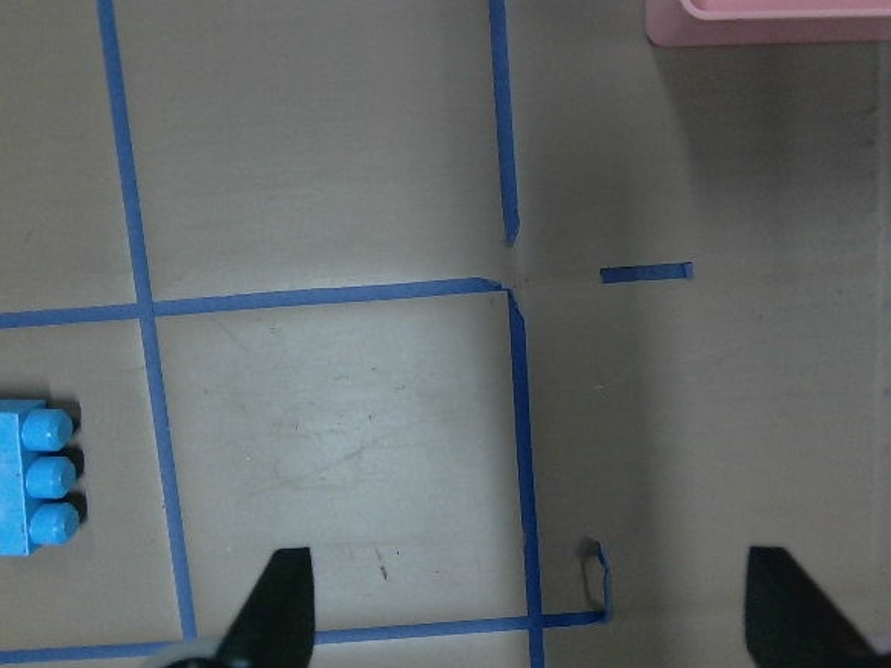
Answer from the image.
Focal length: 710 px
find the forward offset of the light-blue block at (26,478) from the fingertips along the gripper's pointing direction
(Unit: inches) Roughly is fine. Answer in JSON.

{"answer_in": 11}

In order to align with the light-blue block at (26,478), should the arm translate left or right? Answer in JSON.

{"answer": "left"}

